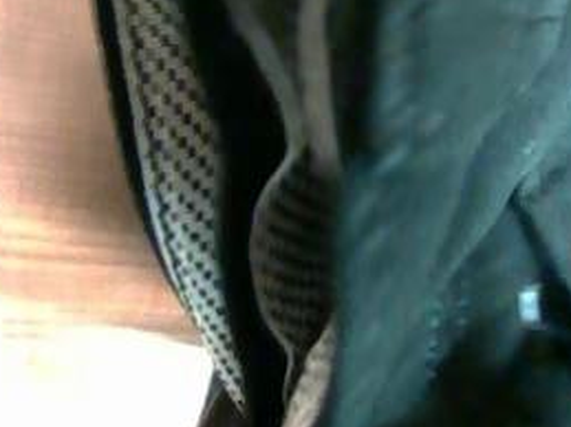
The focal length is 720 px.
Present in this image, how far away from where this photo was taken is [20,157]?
15.3cm

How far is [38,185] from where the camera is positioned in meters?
0.159

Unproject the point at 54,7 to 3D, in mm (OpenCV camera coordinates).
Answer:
(-45, -40, 136)

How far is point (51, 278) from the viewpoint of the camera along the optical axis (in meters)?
0.177

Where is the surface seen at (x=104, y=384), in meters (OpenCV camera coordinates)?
(-0.052, 0.049, 0.211)

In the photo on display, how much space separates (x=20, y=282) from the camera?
173 mm

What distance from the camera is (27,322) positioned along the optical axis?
182 millimetres

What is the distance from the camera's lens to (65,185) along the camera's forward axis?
0.533 feet

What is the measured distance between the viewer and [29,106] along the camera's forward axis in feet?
0.481

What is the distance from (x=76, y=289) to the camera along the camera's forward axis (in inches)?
7.19

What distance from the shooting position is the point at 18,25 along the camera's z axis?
0.135 m
